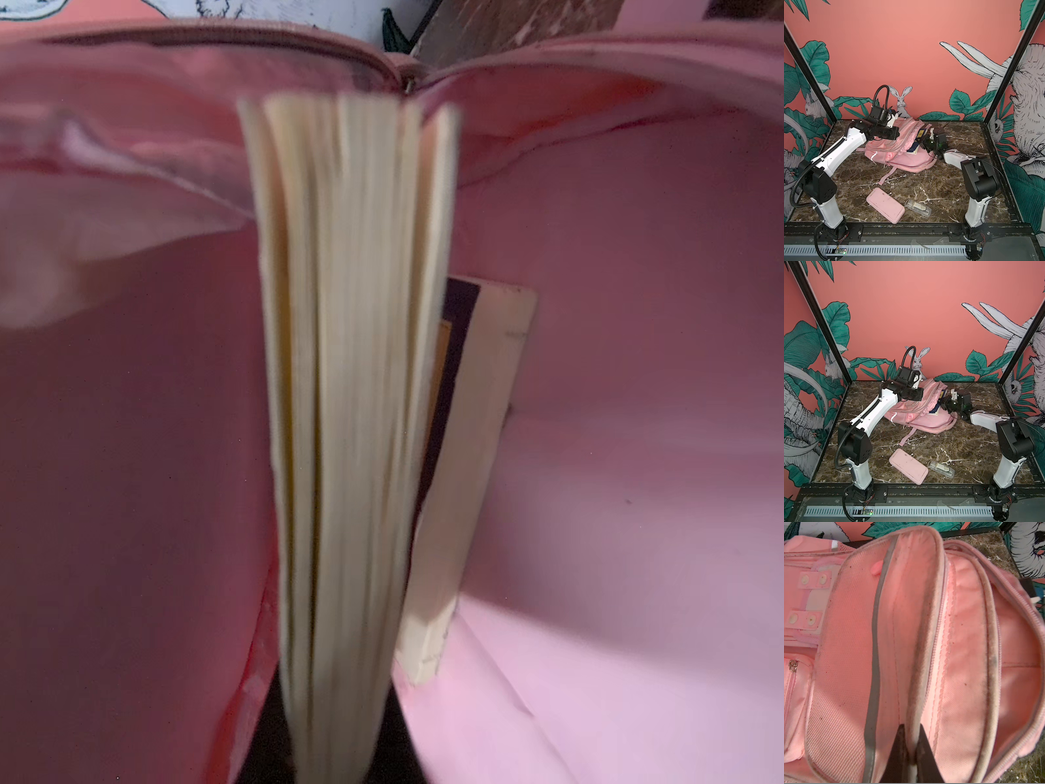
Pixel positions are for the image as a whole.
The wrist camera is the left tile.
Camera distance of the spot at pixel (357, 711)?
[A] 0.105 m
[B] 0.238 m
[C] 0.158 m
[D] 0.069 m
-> [D] 0.069 m
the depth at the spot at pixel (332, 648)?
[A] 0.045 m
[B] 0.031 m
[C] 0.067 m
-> [C] 0.067 m
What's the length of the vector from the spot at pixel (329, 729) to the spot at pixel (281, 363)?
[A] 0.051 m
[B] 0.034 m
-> [A] 0.051 m
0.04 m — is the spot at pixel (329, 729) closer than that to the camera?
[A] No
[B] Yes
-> [A] No
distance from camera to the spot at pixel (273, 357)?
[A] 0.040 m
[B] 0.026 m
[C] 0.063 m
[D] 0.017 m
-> [C] 0.063 m
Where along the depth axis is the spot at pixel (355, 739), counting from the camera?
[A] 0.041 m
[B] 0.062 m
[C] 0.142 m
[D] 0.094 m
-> [B] 0.062 m
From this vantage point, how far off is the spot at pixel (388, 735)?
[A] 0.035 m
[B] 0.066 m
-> [B] 0.066 m
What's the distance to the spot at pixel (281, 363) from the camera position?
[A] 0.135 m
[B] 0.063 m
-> [B] 0.063 m
